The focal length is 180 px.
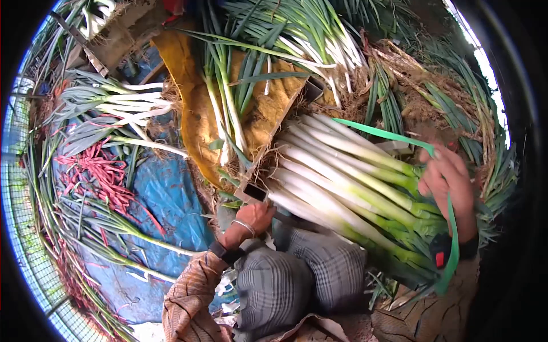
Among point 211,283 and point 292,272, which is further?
point 211,283

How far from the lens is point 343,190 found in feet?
1.048

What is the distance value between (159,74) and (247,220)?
692 millimetres

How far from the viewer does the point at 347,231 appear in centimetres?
34.4

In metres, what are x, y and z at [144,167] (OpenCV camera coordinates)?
(-0.482, 0.004, 0.547)

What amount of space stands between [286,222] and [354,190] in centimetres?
21.0

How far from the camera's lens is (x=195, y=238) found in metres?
0.579

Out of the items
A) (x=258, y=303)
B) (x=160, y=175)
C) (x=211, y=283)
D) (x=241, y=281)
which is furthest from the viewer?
(x=160, y=175)

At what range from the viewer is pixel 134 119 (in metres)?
0.511

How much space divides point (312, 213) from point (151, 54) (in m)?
0.947

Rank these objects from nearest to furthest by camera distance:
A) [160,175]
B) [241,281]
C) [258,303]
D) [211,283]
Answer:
[258,303], [241,281], [211,283], [160,175]

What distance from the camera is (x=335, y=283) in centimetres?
19.4

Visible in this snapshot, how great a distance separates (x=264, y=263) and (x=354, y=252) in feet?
0.434

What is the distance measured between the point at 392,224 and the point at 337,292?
0.705 feet

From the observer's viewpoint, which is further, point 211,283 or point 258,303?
point 211,283

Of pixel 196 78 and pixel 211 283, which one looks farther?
pixel 196 78

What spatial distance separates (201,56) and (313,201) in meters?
0.726

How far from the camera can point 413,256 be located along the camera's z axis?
0.273 metres

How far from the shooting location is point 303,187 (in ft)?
1.100

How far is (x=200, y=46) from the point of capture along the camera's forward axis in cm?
61.5

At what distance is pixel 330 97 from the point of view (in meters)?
0.704

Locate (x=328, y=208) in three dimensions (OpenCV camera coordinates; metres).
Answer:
(0.117, 0.084, 0.336)

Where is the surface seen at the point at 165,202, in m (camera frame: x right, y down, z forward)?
(-0.391, 0.134, 0.559)
